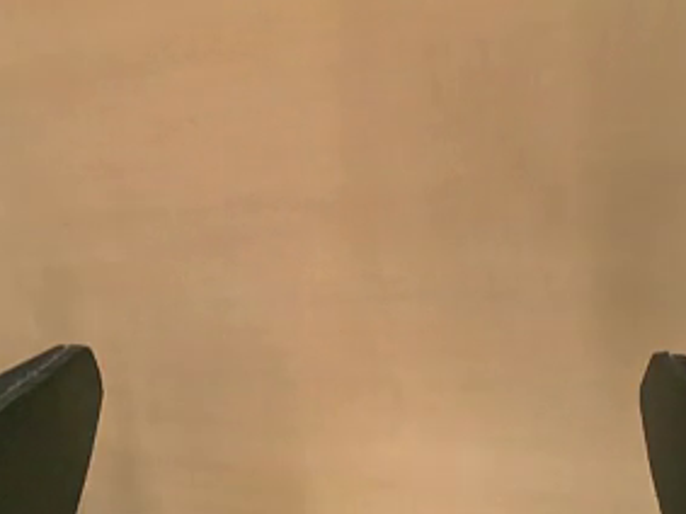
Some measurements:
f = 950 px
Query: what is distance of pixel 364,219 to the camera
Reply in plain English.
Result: Looking through the camera, pixel 364,219 is about 33.2 centimetres away.
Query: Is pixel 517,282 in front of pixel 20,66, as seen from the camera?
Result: yes
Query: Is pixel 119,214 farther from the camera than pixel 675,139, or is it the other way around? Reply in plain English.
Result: As for pixel 119,214 and pixel 675,139, the farther away is pixel 119,214.
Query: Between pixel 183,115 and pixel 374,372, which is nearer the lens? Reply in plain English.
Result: Depth-wise, of pixel 374,372 and pixel 183,115, the nearer is pixel 374,372.
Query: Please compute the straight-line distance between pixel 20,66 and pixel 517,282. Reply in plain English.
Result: The straight-line distance between pixel 20,66 and pixel 517,282 is 25.5 centimetres.
